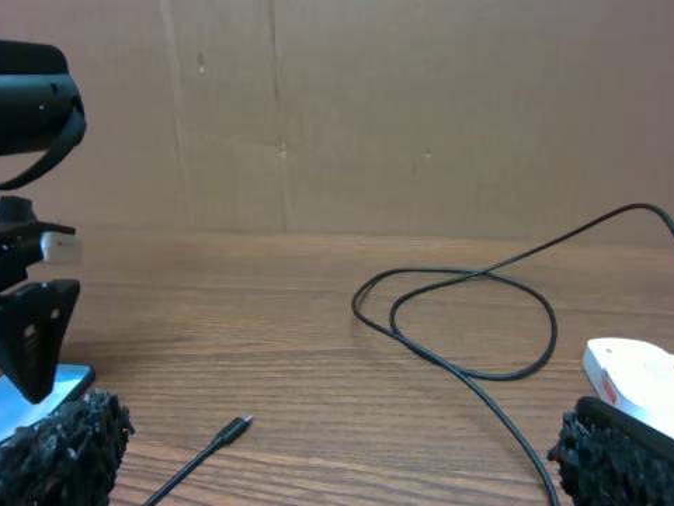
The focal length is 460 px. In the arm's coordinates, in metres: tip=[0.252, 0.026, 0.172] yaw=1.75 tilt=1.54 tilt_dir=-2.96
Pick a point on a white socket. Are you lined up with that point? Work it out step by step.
White socket: pixel (648, 390)
Going straight down, the gripper lands: below the picture
Offset right in the picture: about 0.190 m
Offset up in the picture: about 0.156 m
Picture right, in the arm's axes = (cos(yaw), sin(yaw)) = (cos(1.75), sin(1.75)) = (-0.178, 0.984)
Picture up, in the arm's axes = (-sin(yaw), cos(yaw)) = (-0.984, -0.178)
Move = offset right * picture right + offset up * picture up = 0.190 * (-0.178, 0.984) + 0.156 * (-0.984, -0.178) = (-0.187, 0.159) m
Goal = tip + move = (0.252, 0.026) + (-0.187, 0.159) = (0.065, 0.185) m
Distance to move = sqrt((-0.187)^2 + 0.159^2) = 0.245 m
Lined up (within 0.02 m)? 0.245 >= 0.02, so no
